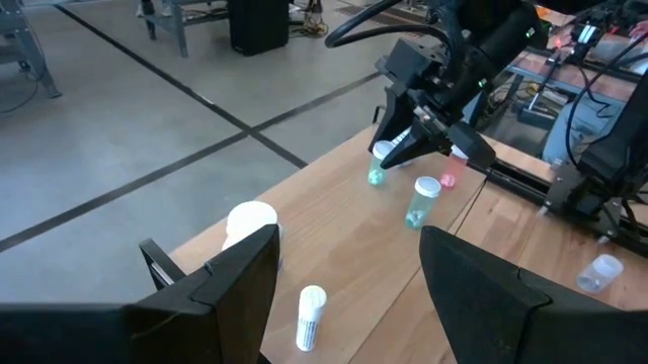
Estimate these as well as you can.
<question>In the wrist camera image, does the gripper need to move up or down to point straight at the small white bottle seen at (314, 294)?</question>
<answer>down</answer>
<question>My fingers vs the small white bottle seen at (314, 294): how far apart, left to right, in centimetres? No need to be exact. Use signs: + is right.</question>
<answer>-2</answer>
<question>What distance separates the small white bottle seen at (314, 294) from the camera, in centimetres? No need to be exact.</question>
<answer>23</answer>
